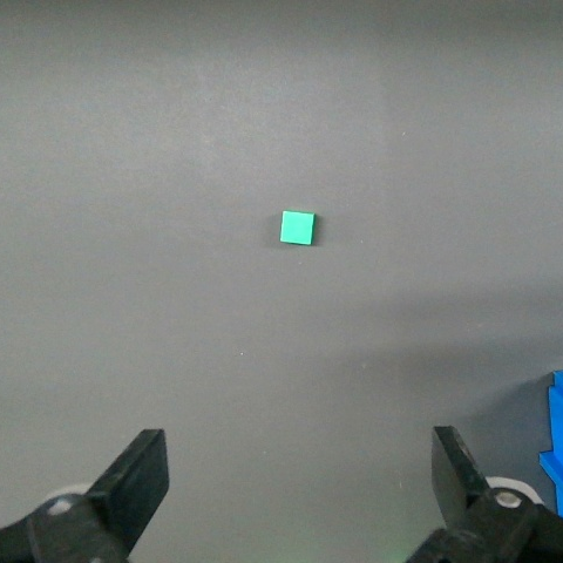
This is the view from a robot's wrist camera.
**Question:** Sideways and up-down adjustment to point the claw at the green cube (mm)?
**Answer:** left by 26 mm, then up by 103 mm

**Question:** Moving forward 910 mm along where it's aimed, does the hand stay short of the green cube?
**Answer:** no

